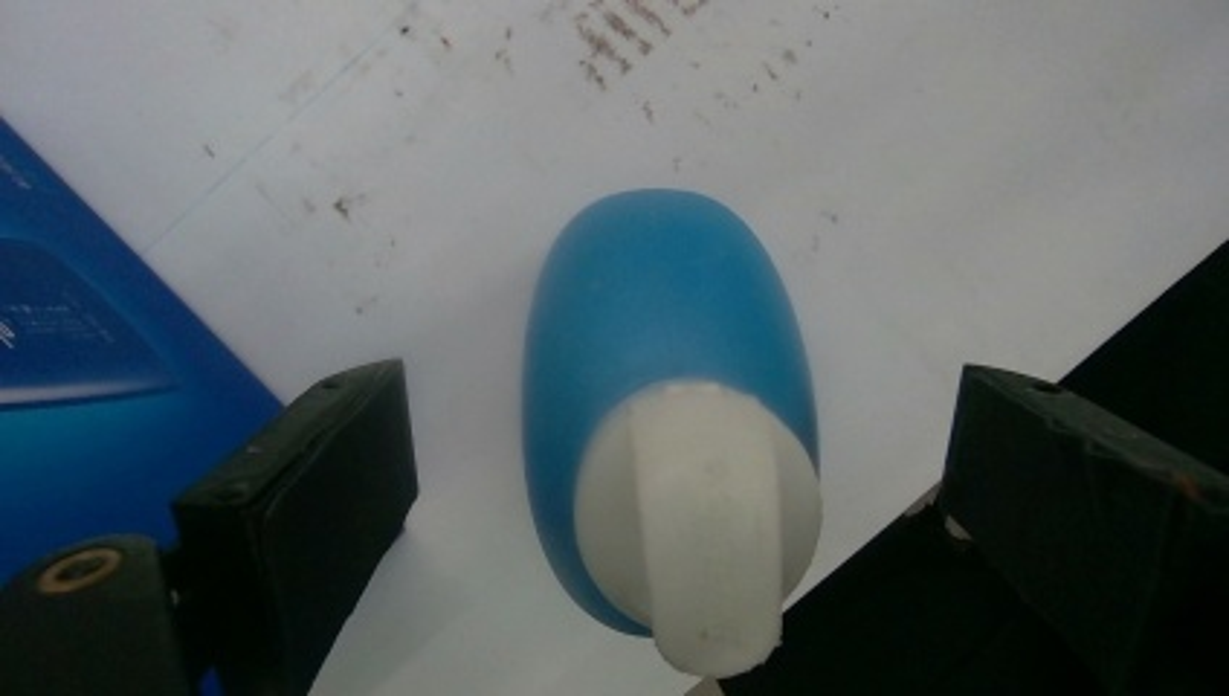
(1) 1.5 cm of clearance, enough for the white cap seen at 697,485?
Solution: No.
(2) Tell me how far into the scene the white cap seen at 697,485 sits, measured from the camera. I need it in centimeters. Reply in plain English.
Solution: The distance from the camera to the white cap seen at 697,485 is 7 cm.
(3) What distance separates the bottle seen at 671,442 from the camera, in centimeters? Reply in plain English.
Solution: From the viewpoint of this photo, the bottle seen at 671,442 is 8 cm away.
